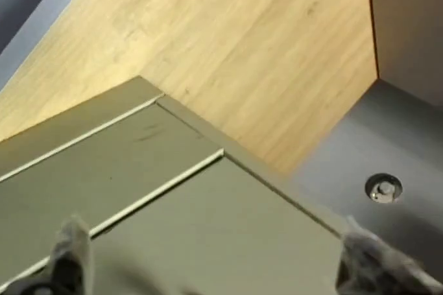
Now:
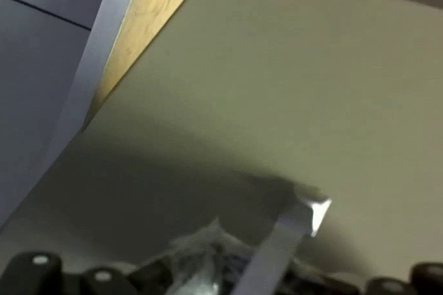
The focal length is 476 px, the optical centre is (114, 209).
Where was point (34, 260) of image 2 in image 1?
on the gripper
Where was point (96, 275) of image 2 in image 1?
on the gripper
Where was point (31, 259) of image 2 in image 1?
on the gripper
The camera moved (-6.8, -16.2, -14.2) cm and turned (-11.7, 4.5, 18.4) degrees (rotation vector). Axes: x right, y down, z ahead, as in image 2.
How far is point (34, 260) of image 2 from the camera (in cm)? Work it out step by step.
In image 1: it moves with the camera, so can't triangulate
Depth by eye ~ 13.3 cm
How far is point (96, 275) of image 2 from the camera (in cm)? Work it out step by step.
In image 1: it moves with the camera, so can't triangulate
Depth by eye ~ 12.3 cm
